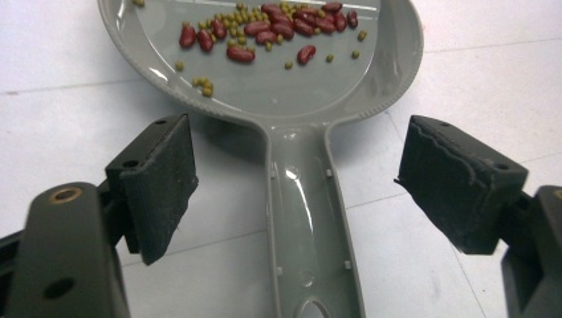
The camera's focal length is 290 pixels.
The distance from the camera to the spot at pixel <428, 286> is 134 millimetres.
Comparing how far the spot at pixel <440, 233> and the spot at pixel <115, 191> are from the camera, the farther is the spot at pixel <440, 233>.
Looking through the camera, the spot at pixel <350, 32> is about 200 millimetres away.
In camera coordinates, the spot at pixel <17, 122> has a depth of 130 millimetres.
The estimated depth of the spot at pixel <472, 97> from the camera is 191 millimetres.
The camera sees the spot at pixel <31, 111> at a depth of 133 millimetres.
